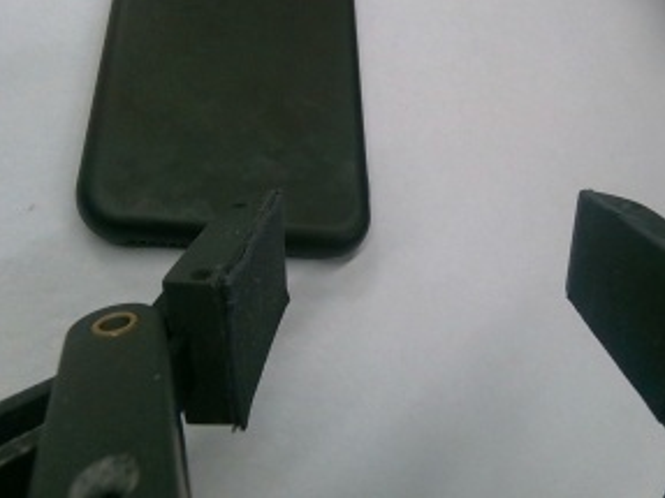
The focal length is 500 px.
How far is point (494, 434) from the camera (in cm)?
14.9
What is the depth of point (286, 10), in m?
0.17
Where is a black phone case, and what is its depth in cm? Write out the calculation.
Location: (225, 121)
Edge pixels: (96, 98), (360, 98)
Size in the image = 360 - 96 = 264 px
Actual size ≈ 7.7 cm
Distance = focal length * actual size / size in the image = 500 * 7.7 / 264 = 14.6 cm
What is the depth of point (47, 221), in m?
0.12
